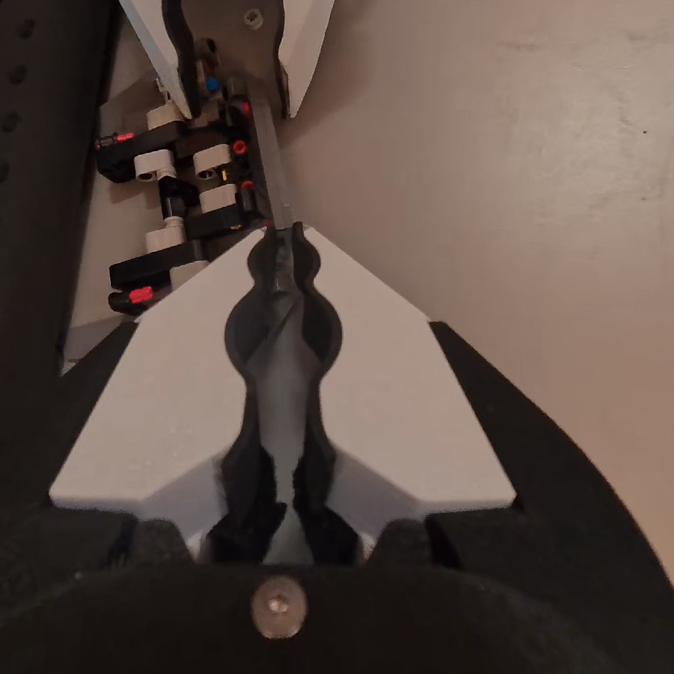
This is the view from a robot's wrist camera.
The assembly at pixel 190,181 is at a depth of 0.169 meters.
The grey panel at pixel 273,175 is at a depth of 0.158 meters.
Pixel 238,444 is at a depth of 0.072 meters.
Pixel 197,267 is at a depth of 0.156 meters.
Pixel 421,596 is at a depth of 0.056 meters.
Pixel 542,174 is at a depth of 0.154 meters.
